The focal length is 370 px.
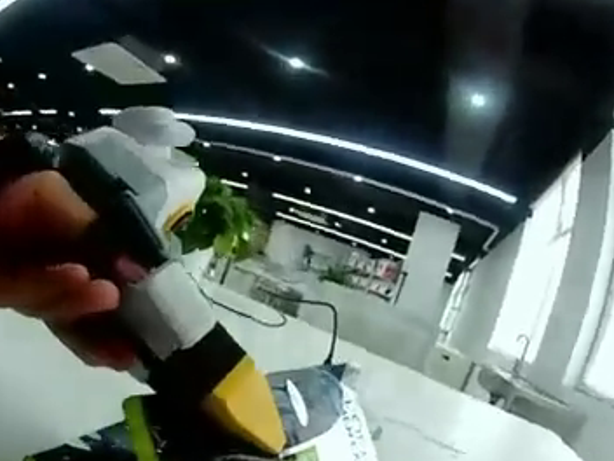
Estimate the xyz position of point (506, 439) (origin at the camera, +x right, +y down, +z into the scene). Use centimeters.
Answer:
(42.5, 38.6, 57.9)

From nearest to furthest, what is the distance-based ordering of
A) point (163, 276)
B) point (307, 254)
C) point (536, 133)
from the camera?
point (163, 276) → point (536, 133) → point (307, 254)

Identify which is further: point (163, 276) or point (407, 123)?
point (407, 123)

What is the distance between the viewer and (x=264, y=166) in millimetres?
5845

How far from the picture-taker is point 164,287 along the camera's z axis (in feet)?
0.431

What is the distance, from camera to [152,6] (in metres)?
2.790

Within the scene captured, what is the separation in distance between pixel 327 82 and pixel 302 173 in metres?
2.399

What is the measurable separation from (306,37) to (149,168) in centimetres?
318.8

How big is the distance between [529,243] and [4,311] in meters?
4.515

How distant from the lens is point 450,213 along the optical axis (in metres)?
5.221

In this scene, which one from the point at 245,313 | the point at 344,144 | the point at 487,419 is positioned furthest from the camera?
the point at 344,144

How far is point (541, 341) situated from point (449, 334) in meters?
3.402

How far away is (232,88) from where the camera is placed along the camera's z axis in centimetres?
401.8

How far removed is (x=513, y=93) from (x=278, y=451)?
320.3cm

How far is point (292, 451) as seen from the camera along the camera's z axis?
0.517 ft

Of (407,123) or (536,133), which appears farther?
(407,123)

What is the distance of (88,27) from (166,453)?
4.490m

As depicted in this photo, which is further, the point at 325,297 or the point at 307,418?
the point at 325,297

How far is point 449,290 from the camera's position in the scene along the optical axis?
5637mm

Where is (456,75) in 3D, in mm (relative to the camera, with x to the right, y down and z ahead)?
(1251, -1302, 2692)

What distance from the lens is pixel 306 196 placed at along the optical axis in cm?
569.3

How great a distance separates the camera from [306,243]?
18.088ft

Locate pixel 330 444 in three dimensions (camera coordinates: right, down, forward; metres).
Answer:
(0.016, 0.114, 0.176)
